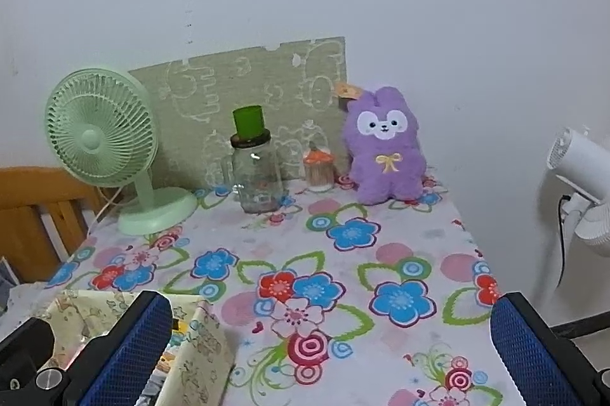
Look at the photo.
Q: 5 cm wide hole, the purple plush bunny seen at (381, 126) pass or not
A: No
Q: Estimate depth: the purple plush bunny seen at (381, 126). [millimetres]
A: Along the camera's viewing axis, the purple plush bunny seen at (381, 126) is 689 mm out.
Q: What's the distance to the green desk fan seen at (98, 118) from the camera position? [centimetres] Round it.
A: Relative to the camera, the green desk fan seen at (98, 118) sits at a depth of 54 cm.
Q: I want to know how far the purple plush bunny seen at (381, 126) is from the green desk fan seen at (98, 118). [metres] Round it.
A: Measured in 3D, the distance from the purple plush bunny seen at (381, 126) to the green desk fan seen at (98, 118) is 0.48 m.
